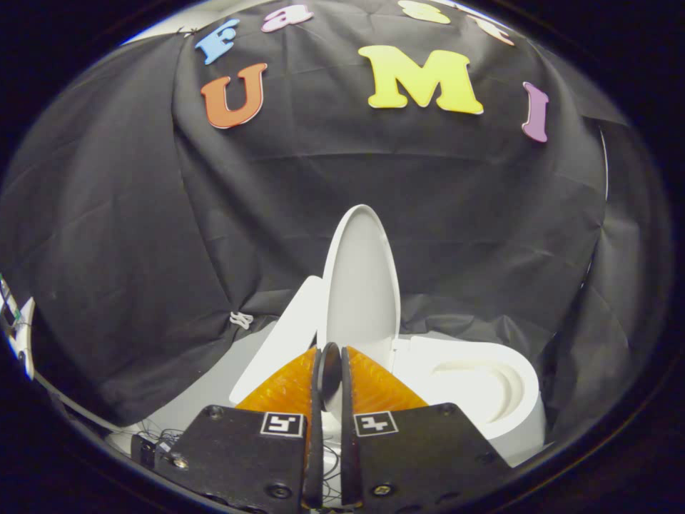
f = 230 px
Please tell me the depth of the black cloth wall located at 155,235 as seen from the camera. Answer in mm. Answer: 747 mm or so.
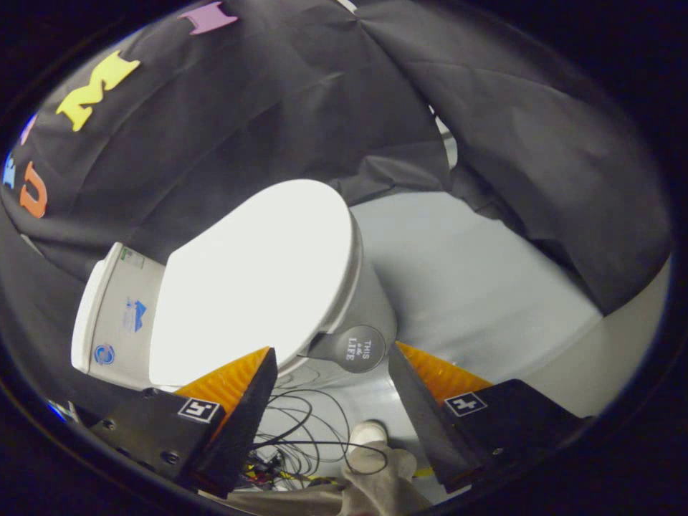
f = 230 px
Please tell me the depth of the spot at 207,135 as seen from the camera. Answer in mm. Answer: 604 mm or so.
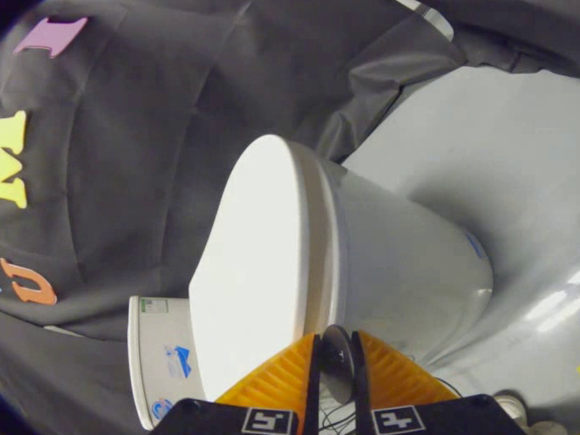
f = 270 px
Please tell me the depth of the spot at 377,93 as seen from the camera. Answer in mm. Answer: 759 mm or so.
